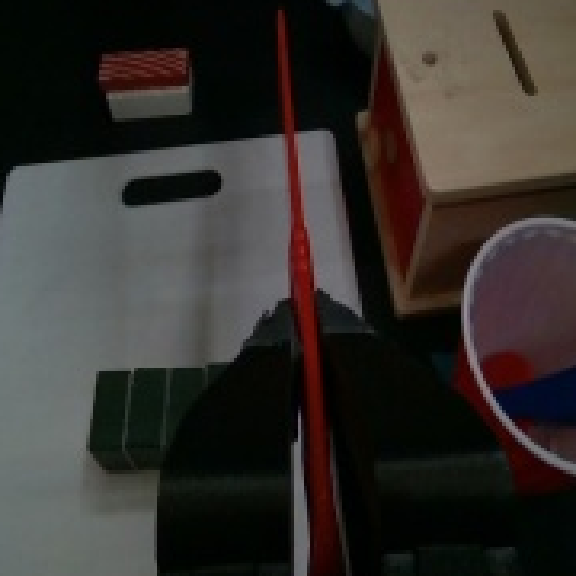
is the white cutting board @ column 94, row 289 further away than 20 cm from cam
yes
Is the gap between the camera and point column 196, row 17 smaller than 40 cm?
no
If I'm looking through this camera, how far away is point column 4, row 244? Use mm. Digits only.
385
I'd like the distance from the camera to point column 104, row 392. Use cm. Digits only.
29.8
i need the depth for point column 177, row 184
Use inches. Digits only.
16.1
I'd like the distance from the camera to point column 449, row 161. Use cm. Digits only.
27.8
